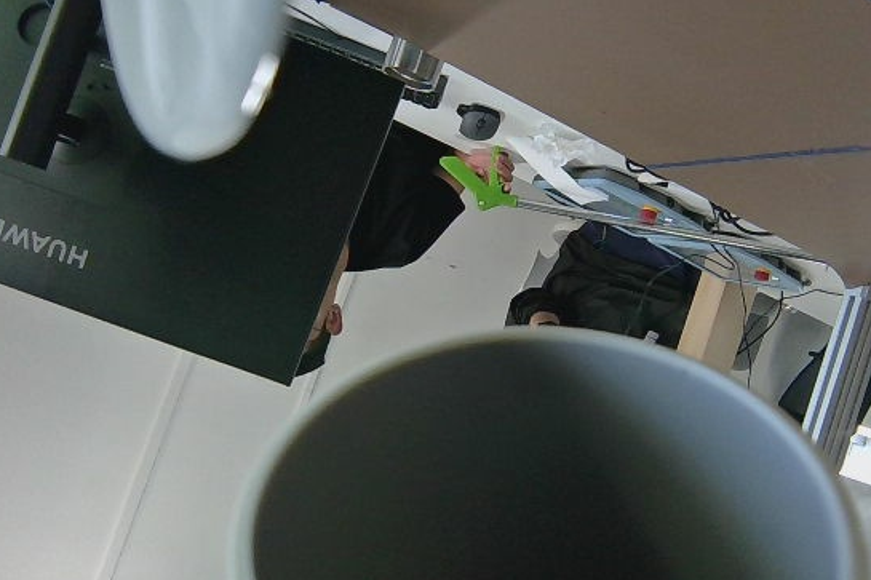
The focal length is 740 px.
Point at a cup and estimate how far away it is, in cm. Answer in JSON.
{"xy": [558, 499], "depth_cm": 14.3}
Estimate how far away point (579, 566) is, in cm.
14.8
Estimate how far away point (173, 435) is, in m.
2.446
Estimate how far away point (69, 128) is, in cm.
68.2
